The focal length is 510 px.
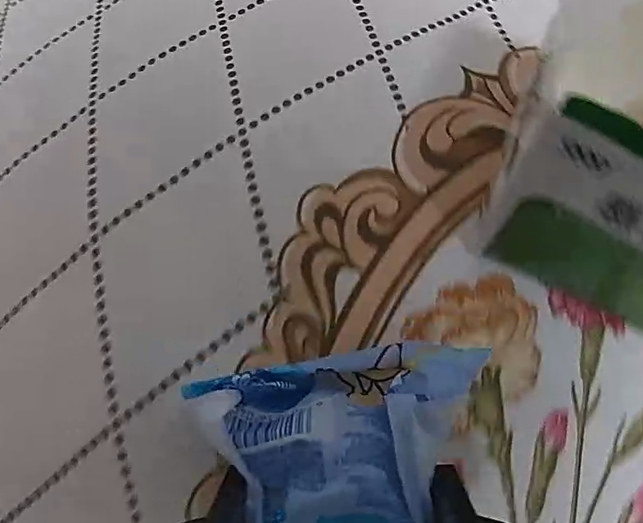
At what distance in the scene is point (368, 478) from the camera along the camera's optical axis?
105mm

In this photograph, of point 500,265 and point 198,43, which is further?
point 198,43

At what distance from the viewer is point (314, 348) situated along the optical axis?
0.151 m

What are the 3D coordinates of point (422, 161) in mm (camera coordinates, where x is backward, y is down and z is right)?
(-173, -36, 35)

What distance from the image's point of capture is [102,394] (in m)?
0.148

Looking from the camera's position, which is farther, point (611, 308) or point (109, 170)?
point (109, 170)

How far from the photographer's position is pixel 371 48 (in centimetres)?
19.3

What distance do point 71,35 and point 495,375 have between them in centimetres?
23.7

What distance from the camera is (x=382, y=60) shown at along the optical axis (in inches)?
7.54

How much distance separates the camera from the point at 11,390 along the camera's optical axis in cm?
14.9

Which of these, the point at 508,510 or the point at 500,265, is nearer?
the point at 508,510

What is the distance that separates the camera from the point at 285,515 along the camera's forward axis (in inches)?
4.05

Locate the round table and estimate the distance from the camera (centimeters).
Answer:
(48, 280), 16.3 centimeters

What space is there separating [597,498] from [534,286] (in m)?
0.074

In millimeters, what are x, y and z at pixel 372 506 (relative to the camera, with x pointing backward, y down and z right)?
(-102, 54, 11)

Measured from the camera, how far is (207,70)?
19.2 cm

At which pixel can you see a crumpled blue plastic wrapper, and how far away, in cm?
(335, 493), 10.4 cm

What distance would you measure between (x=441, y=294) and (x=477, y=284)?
0.041 ft

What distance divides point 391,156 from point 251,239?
0.186ft
